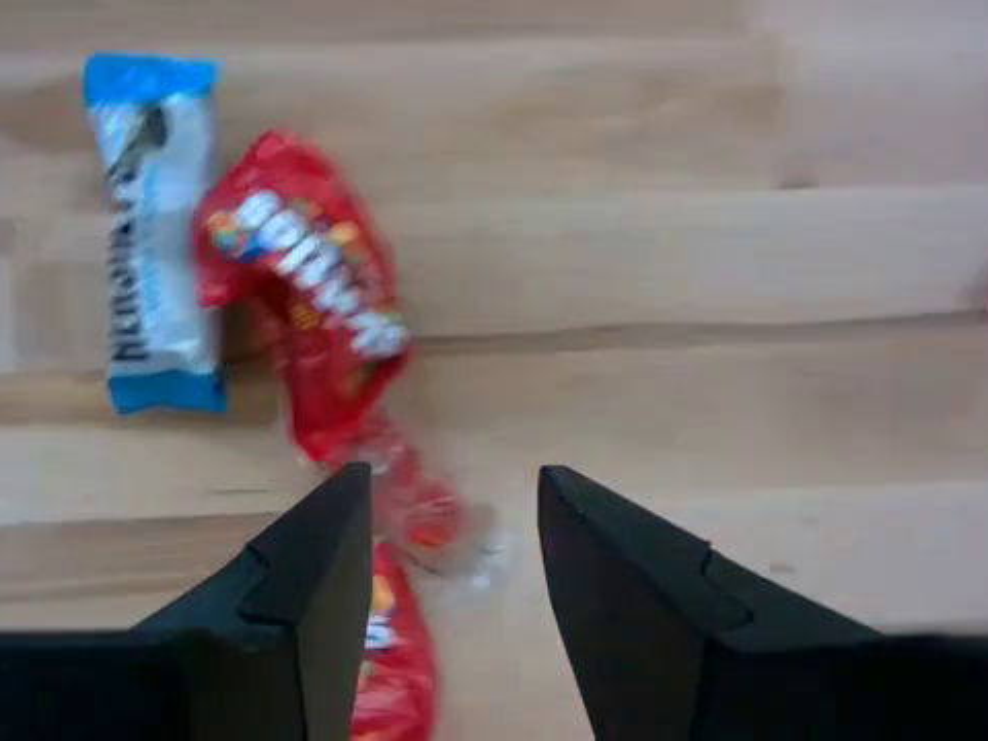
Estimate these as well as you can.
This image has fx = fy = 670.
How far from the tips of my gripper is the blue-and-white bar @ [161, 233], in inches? 4.1 in
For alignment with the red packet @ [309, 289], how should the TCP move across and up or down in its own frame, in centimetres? 3.1 cm left, 2.1 cm up
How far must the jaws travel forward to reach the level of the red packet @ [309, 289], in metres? 0.058 m
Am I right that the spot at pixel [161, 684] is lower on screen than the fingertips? yes
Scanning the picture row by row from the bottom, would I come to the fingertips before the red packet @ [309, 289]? yes
